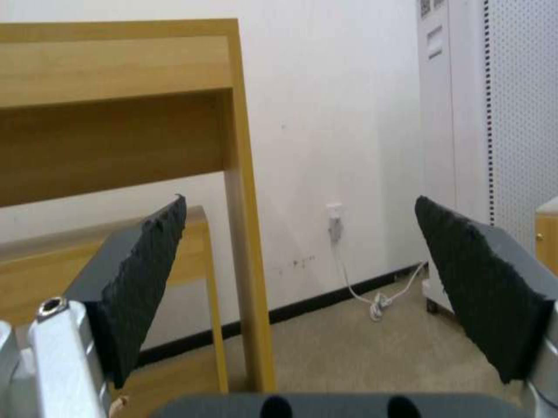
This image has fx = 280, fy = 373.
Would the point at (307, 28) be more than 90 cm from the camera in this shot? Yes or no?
Yes
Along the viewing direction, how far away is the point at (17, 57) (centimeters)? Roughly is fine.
Around 46 cm
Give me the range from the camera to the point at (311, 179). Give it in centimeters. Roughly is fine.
Around 137 cm
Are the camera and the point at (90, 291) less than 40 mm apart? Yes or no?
No
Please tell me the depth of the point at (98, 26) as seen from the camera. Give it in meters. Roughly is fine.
Around 0.49 m
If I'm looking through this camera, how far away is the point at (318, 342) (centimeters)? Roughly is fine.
Around 115 cm
